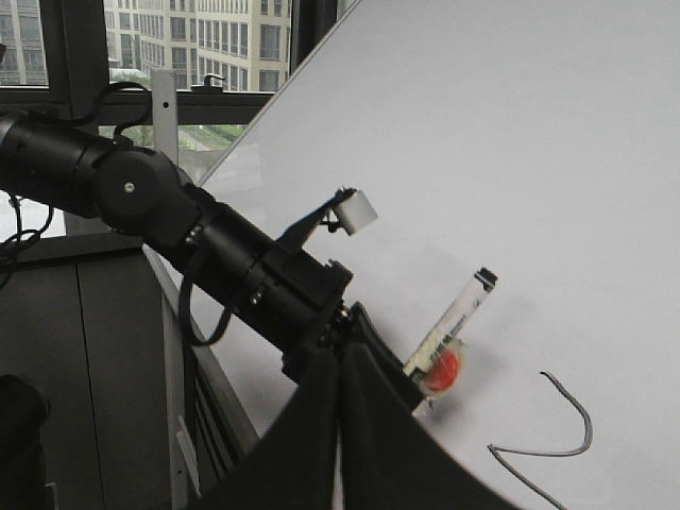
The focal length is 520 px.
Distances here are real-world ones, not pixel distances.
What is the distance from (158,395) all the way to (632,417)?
38.90 inches

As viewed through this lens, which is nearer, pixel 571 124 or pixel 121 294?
pixel 571 124

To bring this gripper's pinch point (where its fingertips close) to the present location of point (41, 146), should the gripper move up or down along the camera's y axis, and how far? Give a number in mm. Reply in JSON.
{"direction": "up", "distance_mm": 92}

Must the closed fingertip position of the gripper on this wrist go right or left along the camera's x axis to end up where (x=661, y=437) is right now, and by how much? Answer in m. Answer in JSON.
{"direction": "right", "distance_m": 0.183}

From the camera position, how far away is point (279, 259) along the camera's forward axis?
33.2 centimetres

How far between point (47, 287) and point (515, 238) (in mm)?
815

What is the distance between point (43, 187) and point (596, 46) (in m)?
0.476

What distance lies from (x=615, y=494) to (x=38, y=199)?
1.303ft

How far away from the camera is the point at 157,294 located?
3.351ft

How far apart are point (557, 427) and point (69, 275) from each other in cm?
85.2

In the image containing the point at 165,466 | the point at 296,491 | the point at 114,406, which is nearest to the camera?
the point at 296,491

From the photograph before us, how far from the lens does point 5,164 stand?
325 millimetres

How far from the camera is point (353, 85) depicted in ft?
2.451

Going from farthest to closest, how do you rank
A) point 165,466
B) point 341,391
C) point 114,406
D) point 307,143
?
1. point 165,466
2. point 114,406
3. point 307,143
4. point 341,391

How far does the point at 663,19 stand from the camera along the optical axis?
0.453m

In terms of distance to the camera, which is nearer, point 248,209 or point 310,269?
point 310,269

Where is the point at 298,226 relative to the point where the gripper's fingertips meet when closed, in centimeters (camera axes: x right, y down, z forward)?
(-3.1, -4.3, 22.1)

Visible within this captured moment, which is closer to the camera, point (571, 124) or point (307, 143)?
point (571, 124)

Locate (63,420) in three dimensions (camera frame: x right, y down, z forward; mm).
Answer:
(-540, 338, 1009)

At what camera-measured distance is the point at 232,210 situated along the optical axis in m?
0.346

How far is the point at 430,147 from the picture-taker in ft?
1.856

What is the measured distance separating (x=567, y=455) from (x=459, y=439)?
7.6 centimetres

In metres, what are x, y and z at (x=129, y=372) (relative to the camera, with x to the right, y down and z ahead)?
(-0.430, 0.256, 1.046)

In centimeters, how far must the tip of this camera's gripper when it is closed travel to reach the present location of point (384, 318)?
36.9

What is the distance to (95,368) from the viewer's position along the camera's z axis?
1006 millimetres

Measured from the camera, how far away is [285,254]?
1.099 feet

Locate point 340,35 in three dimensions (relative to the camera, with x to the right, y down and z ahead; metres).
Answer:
(-0.006, -0.344, 0.862)
